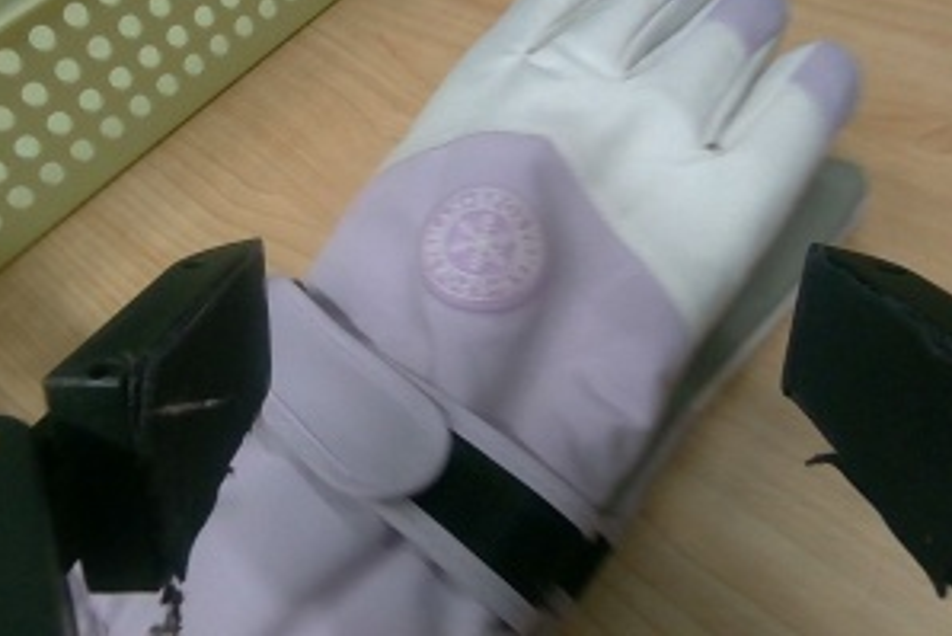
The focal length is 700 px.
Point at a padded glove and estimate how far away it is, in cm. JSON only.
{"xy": [535, 266], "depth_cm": 15.3}
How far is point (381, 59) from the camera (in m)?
0.32
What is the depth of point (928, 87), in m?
0.25
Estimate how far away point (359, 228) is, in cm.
18.0
